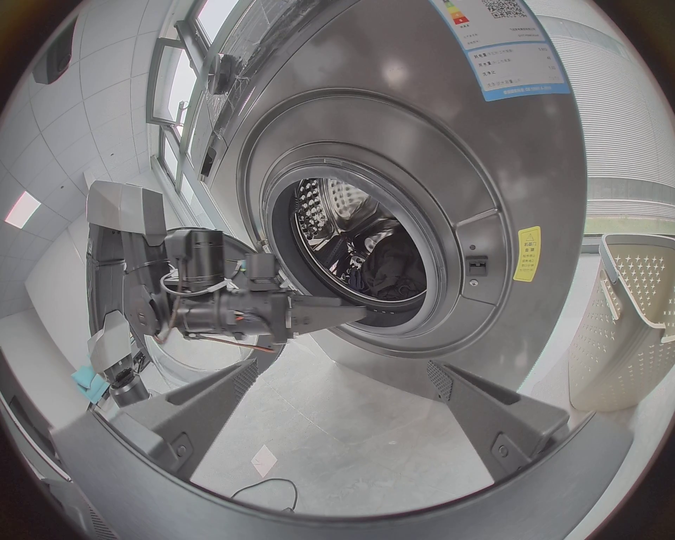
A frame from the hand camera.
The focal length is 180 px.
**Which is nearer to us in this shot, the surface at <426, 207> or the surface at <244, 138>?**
surface at <426, 207>

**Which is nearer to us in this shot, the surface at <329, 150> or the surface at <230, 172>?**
surface at <329, 150>

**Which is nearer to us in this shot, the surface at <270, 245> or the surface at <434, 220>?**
surface at <434, 220>

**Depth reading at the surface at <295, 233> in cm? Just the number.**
38.8

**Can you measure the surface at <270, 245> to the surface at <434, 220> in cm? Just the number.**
31.0

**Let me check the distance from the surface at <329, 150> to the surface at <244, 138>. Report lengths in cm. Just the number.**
13.7

